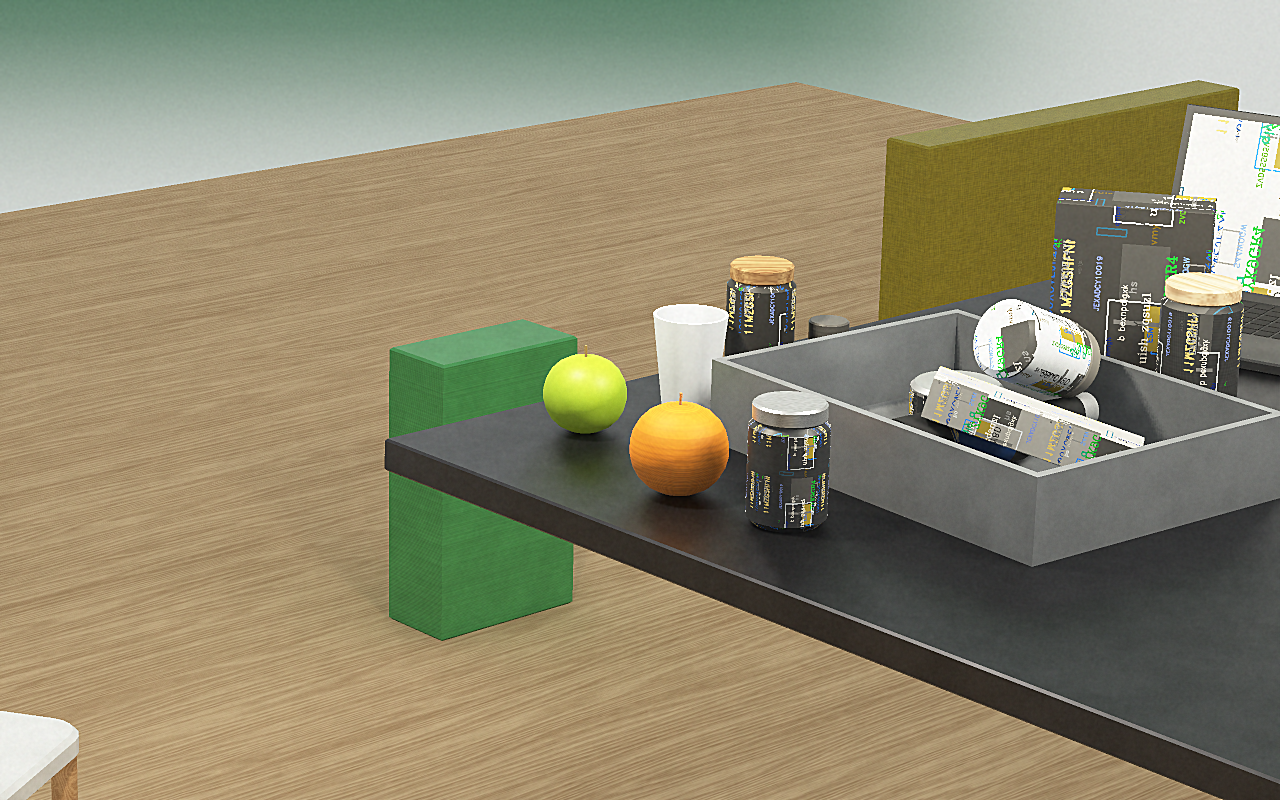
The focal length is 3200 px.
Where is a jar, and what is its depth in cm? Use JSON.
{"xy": [1036, 349], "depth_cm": 273.9}
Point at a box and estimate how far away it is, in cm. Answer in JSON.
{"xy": [1020, 421], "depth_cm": 267.8}
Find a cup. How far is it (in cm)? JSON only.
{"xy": [688, 350], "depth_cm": 287.5}
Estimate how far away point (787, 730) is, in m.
4.623
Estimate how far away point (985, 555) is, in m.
2.567
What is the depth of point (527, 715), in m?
4.653
